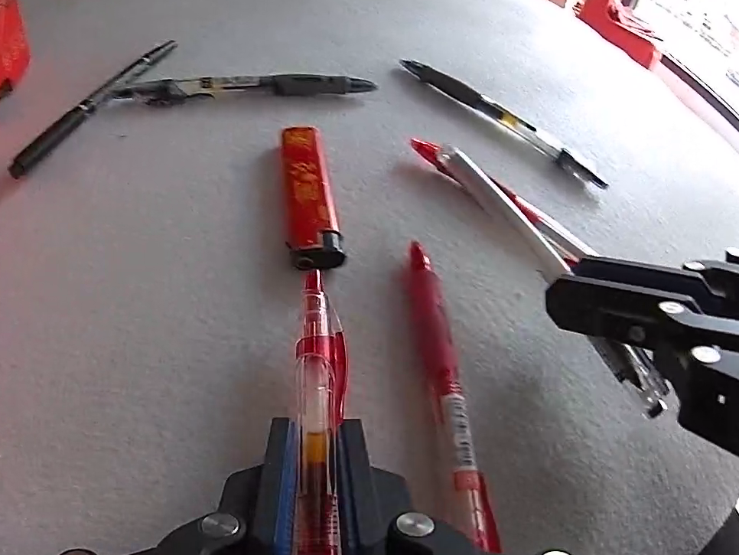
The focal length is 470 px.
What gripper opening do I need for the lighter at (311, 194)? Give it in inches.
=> 0.7 inches
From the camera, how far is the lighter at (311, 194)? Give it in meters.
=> 0.177 meters
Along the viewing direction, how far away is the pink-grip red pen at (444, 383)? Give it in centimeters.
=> 14.2 centimeters
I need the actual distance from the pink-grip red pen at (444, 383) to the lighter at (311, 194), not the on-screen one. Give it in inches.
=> 3.4 inches
